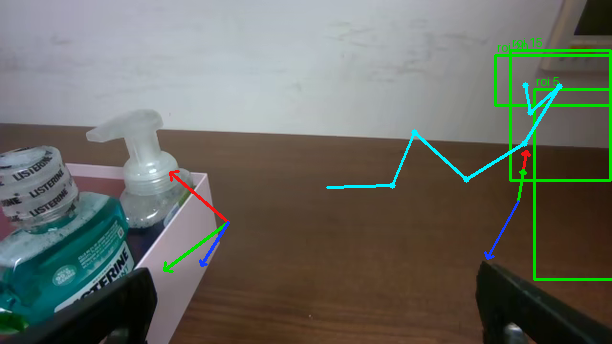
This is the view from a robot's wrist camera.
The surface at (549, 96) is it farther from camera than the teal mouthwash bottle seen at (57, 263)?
yes
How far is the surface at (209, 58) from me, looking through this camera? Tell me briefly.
It's 0.576 m away.
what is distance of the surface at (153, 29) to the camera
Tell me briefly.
The camera is 0.560 m from the surface at (153, 29).
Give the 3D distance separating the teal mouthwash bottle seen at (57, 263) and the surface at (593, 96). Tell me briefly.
Roughly 0.773 m.
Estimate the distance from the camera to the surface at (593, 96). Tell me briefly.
Estimated at 0.547 m.
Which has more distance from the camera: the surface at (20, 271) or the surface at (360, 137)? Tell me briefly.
I think the surface at (360, 137).
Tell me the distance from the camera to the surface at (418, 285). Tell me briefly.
It's 0.305 m away.
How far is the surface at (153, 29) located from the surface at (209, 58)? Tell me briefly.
My estimate is 0.111 m.
